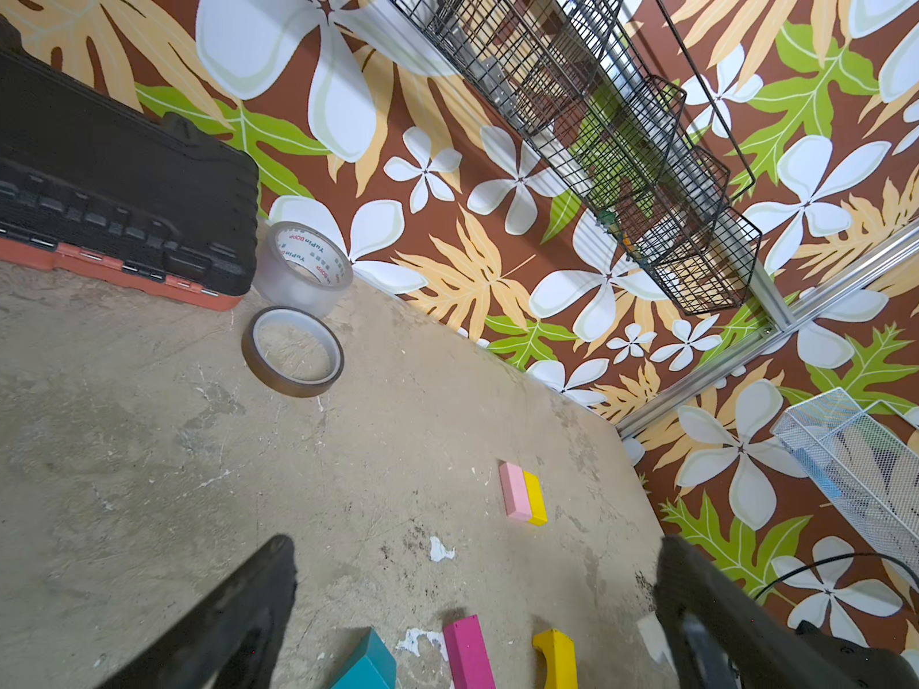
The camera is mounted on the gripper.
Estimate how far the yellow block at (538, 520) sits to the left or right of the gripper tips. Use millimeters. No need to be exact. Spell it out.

Right eighty millimetres.

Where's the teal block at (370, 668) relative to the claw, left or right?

Left.

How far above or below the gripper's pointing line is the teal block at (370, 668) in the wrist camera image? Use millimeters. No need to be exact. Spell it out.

Down one hundred ninety-two millimetres.

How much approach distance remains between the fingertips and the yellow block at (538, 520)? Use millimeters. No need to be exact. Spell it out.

Two hundred sixty-nine millimetres.

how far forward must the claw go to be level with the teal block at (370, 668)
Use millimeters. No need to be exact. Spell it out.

Sixty-nine millimetres.

